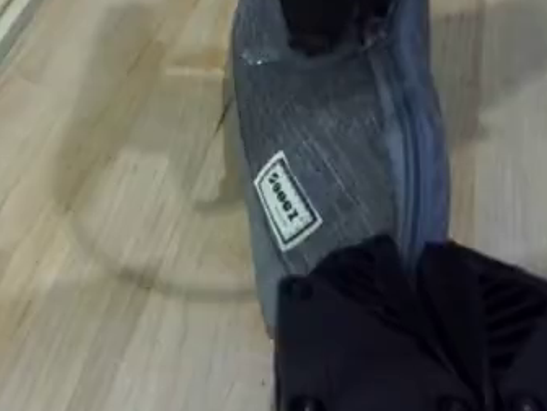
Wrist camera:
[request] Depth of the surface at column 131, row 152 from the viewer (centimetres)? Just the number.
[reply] 31.4
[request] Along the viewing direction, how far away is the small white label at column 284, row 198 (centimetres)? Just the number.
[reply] 23.4
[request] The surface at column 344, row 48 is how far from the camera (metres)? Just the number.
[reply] 0.213
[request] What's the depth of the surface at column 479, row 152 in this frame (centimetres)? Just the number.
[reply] 30.6
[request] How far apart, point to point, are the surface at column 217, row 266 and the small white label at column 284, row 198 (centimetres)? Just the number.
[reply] 5.7
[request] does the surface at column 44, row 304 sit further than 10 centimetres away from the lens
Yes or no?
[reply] yes
